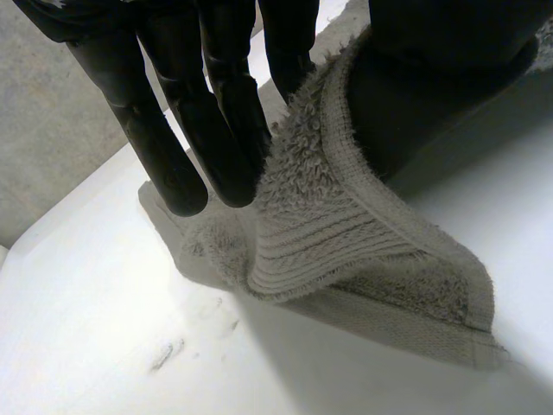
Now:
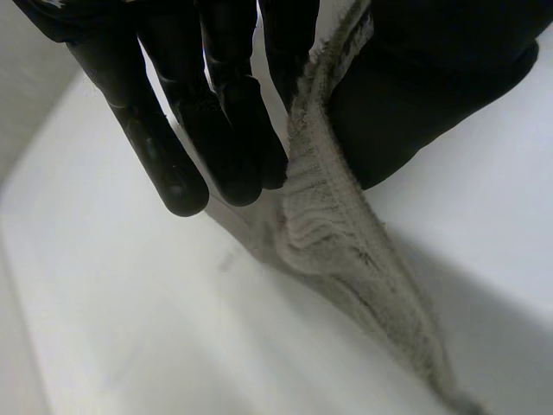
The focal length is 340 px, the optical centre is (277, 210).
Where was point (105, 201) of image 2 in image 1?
[88, 254]
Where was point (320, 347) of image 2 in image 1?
out of view
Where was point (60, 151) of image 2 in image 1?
[82, 201]
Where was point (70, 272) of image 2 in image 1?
[18, 327]
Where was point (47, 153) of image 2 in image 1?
[72, 201]
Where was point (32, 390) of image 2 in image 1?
out of view
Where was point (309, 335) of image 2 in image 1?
out of view
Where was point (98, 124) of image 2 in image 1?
[121, 180]
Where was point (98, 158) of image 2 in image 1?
[105, 210]
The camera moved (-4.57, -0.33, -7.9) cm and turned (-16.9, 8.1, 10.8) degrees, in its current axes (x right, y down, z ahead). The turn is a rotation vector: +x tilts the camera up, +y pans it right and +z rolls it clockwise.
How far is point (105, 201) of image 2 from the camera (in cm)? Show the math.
Match in image 1: (88, 254)
Lens distortion: small
Without the rotation = (88, 254) rotated by (16.9, -8.1, -10.8) degrees = (25, 195)
Shift in x = 25 − 105 = -80 px
Pixels from centre = 25 − 277 = -252 px
Depth = (focal length × move right − pixels from centre × move ahead) / shift = (340 × (-4.57) − (-252) × (-7.9)) / (-80) = (-1553.8 − 1990.8) / (-80) = -3544.6 / (-80) = 44.3 cm
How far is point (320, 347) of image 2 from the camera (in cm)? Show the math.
Match in image 1: out of view, so can't triangulate
Depth ≈ 23.1 cm
